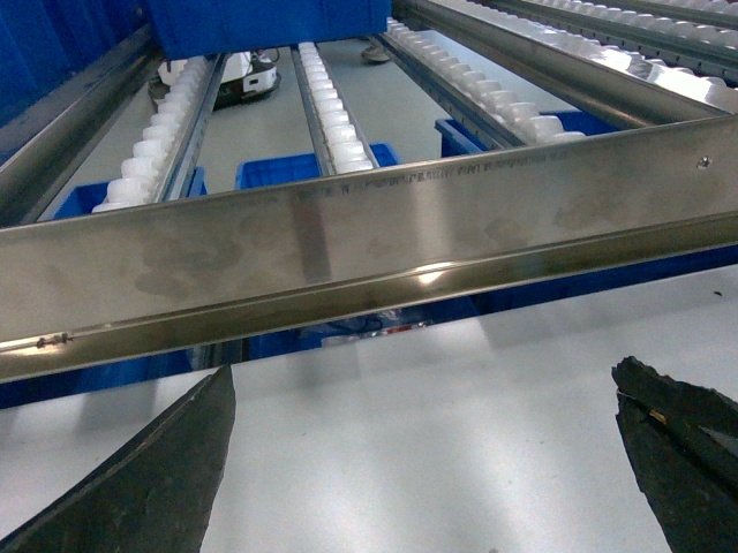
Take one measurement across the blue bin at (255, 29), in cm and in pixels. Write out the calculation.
True size ≈ 31.6 cm
Opposite edges: (155, 29), (385, 29)
Size in the image = 385 − 155 = 230 px
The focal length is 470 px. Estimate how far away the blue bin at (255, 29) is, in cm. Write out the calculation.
Depth = focal length × true size / size in the image = 470 × 31.6 / 230 = 64.6 cm
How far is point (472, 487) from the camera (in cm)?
30.0
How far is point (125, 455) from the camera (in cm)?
7.3
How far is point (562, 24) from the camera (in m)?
0.811
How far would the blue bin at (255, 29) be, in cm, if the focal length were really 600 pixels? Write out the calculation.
Depth = focal length × true size / size in the image = 600 × 31.6 / 230 = 82.4 cm
